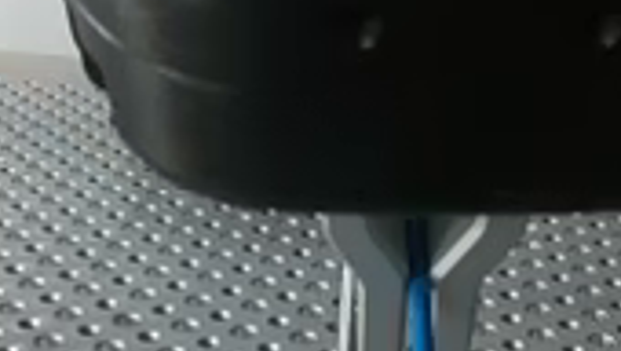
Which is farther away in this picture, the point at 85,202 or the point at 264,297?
the point at 85,202
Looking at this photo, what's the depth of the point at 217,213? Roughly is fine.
about 0.47 m
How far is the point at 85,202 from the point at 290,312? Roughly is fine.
about 0.13 m
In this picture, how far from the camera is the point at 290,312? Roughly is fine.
about 0.38 m
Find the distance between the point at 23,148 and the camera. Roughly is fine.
about 0.53 m
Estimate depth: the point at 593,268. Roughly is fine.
about 0.43 m
